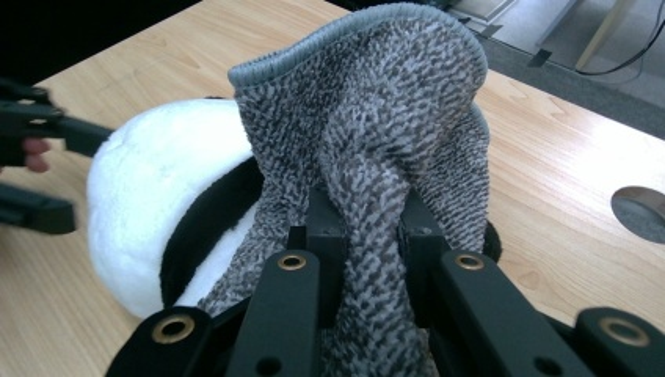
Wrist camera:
With the spot at <328, 85> set to zero depth, the spot at <66, 349> sits at 13.0 cm.
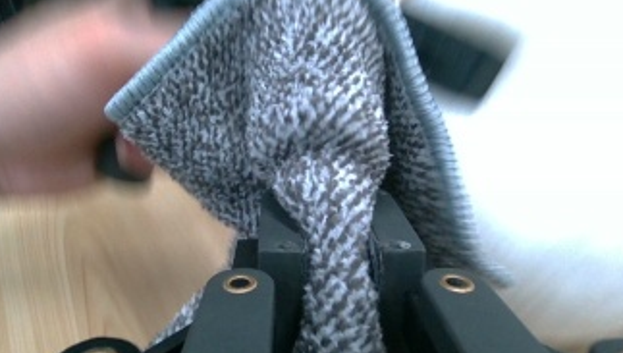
With the spot at <384, 292> set to zero depth, the spot at <107, 16> sits at 7.0 cm.
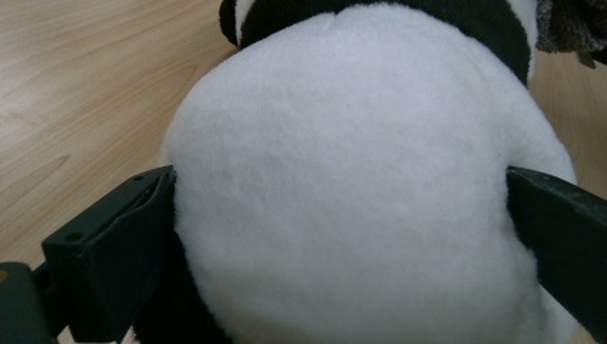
With the spot at <576, 288> set to zero depth, the spot at <571, 115> sits at 25.2 cm.
